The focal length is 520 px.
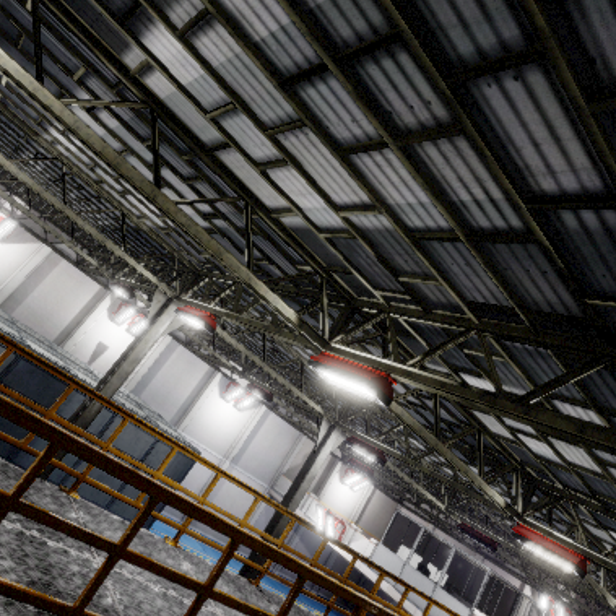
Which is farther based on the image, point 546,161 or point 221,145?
point 221,145

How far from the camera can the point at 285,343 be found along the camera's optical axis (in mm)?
17856

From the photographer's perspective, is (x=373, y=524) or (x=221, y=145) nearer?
(x=221, y=145)

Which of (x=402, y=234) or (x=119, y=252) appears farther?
(x=119, y=252)

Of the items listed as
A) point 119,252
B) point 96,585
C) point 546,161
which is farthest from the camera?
point 119,252

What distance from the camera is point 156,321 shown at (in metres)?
15.3

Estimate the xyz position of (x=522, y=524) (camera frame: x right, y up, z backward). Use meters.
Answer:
(5.23, -5.09, -12.99)

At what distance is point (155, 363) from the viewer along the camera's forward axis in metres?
31.3

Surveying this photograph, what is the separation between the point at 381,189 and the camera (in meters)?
5.77

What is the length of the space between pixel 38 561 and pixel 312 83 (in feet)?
18.0

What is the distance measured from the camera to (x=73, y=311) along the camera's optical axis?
93.9ft

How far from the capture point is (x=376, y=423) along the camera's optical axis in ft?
67.2

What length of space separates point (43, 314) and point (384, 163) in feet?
87.5

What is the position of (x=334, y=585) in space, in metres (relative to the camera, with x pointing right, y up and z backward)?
(0.33, -2.95, -6.15)

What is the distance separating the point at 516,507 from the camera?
13158mm

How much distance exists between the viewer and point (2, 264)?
1046 inches

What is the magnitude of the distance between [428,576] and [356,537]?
4.34 meters

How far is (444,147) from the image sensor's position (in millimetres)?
4470

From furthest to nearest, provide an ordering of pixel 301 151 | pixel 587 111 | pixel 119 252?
pixel 119 252 > pixel 301 151 > pixel 587 111

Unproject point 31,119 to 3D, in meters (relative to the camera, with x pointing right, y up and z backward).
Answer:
(-6.37, 4.46, -12.18)

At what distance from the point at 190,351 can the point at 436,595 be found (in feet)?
58.8

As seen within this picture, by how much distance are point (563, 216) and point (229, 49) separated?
3674 mm

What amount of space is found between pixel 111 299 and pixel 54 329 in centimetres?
297
